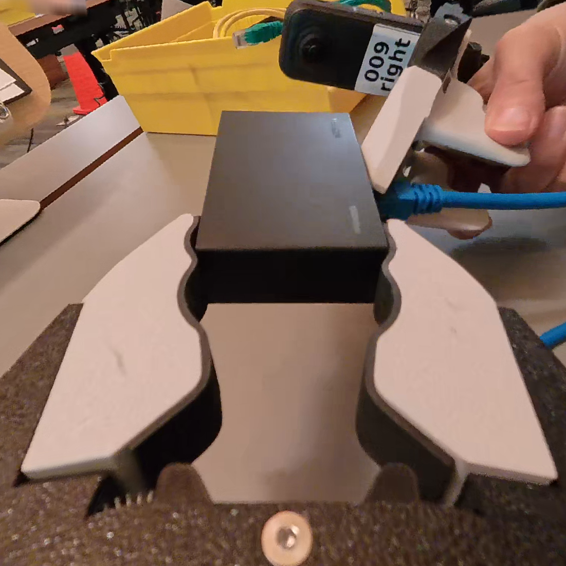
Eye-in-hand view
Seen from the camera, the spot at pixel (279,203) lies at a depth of 4.8 inches.
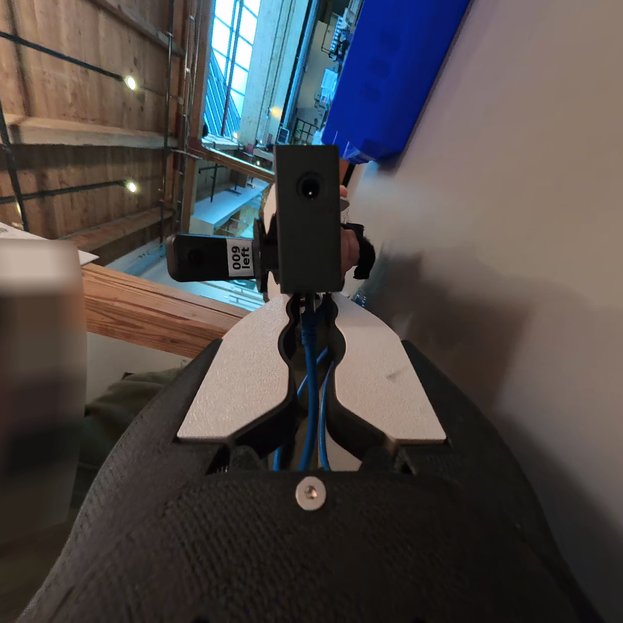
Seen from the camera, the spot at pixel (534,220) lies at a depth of 4.7 inches.
